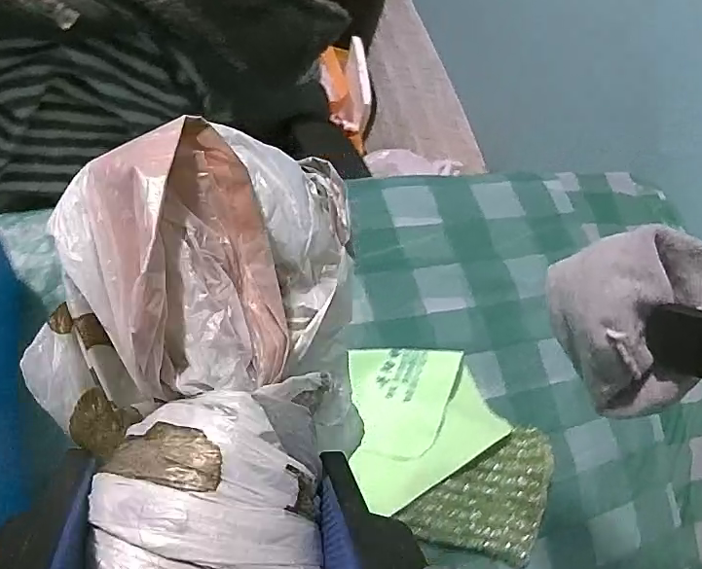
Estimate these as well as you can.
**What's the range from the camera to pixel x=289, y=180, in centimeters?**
12.3 centimeters

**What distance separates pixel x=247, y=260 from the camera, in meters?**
0.111 meters

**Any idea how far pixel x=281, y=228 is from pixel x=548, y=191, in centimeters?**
37.0 centimeters

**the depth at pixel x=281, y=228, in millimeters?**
119 millimeters

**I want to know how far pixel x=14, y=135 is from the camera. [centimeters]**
45.5 centimeters

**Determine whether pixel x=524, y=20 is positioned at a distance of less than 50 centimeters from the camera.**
no

